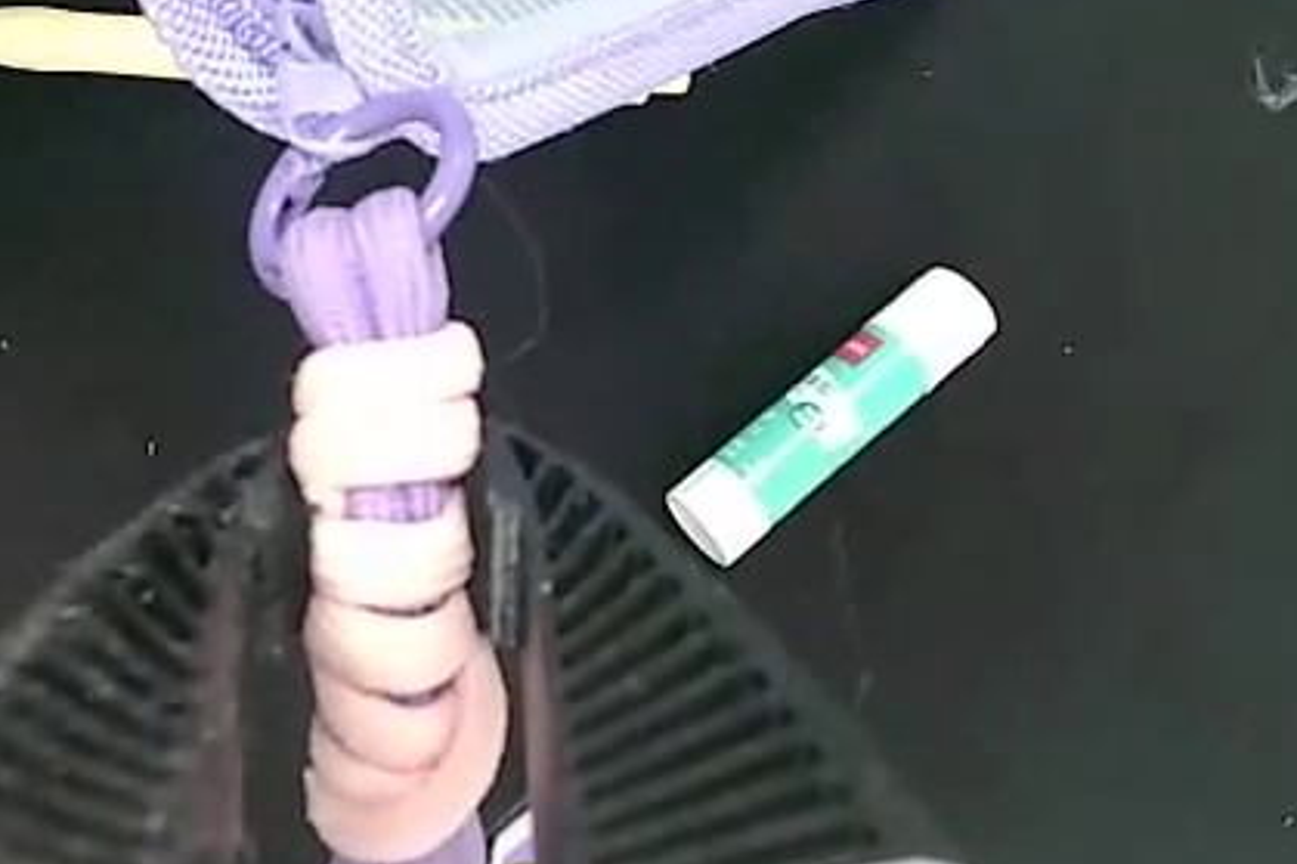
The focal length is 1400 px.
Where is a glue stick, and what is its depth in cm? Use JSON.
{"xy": [831, 410], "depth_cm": 30.7}
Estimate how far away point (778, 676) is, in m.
0.099
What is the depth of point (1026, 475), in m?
0.336
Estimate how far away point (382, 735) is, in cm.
12.2
